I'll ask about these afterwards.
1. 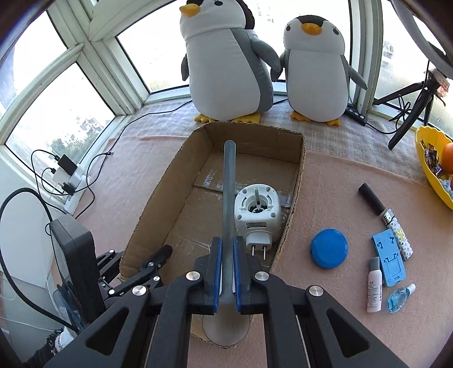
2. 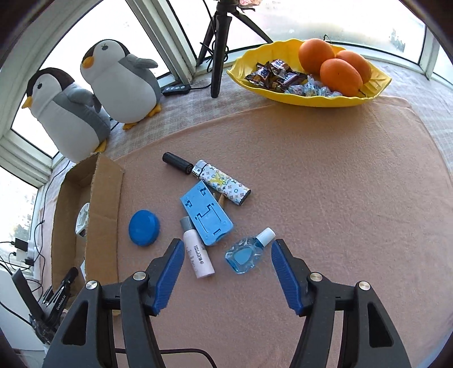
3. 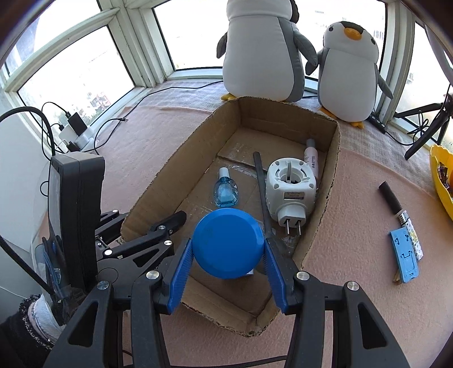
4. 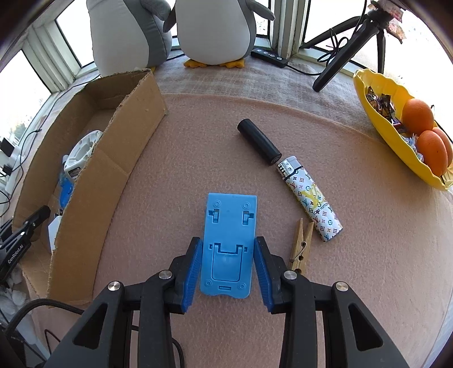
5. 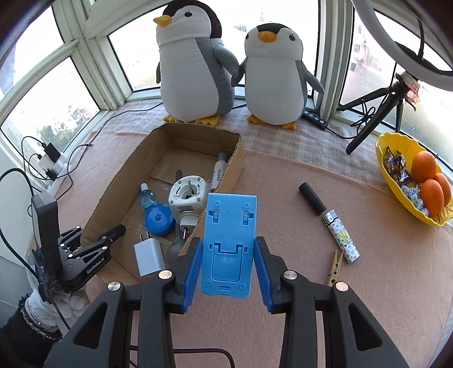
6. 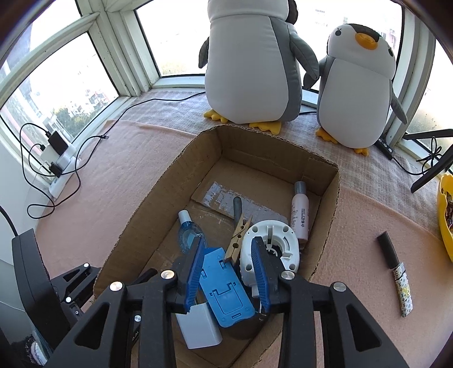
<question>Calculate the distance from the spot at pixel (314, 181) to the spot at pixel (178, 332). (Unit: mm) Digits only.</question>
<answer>239</answer>
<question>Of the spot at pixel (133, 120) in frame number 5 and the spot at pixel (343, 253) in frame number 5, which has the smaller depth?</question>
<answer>spot at pixel (343, 253) in frame number 5</answer>
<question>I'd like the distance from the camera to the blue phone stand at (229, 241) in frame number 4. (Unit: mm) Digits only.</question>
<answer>116</answer>
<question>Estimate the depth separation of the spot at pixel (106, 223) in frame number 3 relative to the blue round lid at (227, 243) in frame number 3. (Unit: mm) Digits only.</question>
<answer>52</answer>
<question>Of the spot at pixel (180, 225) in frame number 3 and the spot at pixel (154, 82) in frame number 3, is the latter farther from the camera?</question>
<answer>yes</answer>
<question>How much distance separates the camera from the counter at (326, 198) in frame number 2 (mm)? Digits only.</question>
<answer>179</answer>
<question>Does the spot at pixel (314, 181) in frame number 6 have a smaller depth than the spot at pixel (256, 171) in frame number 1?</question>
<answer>yes</answer>
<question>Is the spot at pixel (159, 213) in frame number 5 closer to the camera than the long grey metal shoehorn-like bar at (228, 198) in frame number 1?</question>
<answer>no</answer>
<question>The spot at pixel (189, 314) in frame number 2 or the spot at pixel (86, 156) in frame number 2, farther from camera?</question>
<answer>spot at pixel (86, 156) in frame number 2</answer>
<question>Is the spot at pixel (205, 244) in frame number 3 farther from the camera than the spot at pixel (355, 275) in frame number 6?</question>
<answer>no</answer>
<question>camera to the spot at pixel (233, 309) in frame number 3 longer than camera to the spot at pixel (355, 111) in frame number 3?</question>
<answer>no</answer>
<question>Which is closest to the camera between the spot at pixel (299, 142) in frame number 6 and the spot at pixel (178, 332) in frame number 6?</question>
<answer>spot at pixel (178, 332) in frame number 6</answer>
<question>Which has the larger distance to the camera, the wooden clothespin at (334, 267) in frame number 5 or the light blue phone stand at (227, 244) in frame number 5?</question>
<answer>wooden clothespin</answer>
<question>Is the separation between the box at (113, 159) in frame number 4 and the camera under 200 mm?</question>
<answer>yes</answer>
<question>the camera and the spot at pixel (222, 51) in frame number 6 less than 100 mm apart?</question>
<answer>no</answer>
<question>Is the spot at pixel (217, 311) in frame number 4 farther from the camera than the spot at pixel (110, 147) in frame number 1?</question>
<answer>no</answer>
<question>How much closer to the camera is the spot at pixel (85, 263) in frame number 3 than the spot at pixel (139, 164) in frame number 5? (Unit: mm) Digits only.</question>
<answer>201</answer>
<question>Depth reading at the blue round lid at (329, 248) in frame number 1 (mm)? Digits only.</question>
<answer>179</answer>
